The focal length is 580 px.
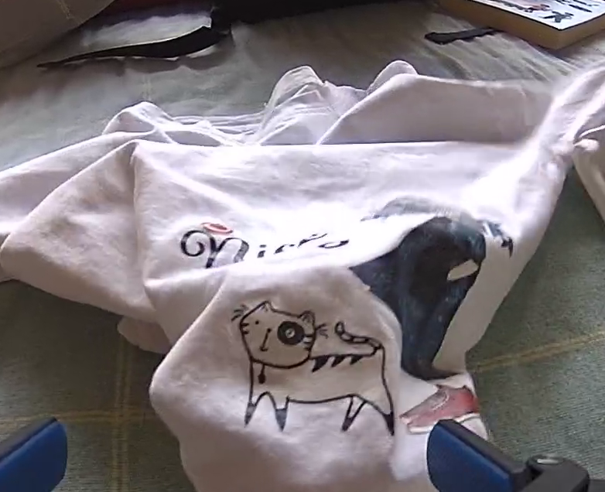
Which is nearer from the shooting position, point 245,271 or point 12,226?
point 245,271

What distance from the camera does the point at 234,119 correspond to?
459mm

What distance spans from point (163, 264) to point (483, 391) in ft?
0.51

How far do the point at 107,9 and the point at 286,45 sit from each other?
274mm

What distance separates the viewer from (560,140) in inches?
14.65

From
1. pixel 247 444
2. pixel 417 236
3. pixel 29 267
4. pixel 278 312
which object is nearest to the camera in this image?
pixel 247 444

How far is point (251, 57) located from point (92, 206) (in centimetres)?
35.4

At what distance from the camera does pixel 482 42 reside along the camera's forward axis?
0.64 m

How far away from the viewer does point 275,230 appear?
0.27 m

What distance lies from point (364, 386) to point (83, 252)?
149mm

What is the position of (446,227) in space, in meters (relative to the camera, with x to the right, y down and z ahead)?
(0.059, -0.008, 0.232)

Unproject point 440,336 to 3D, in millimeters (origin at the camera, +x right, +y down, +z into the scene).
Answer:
(54, 34, 218)

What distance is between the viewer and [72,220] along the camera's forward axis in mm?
263

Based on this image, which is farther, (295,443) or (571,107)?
(571,107)

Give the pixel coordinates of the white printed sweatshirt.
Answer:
[331,247]

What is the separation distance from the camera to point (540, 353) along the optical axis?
0.27 m

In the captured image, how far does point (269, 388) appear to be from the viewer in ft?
0.56

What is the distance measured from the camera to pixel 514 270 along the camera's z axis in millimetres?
256
